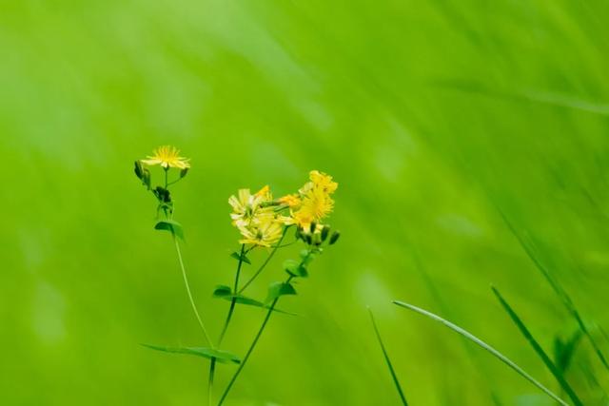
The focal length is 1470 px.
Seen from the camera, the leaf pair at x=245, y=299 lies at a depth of 79.5 centimetres.
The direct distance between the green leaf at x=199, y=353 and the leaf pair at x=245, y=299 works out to 4.2 centimetres.
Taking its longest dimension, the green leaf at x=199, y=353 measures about 5.2 centimetres.
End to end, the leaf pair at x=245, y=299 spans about 4.6 centimetres.
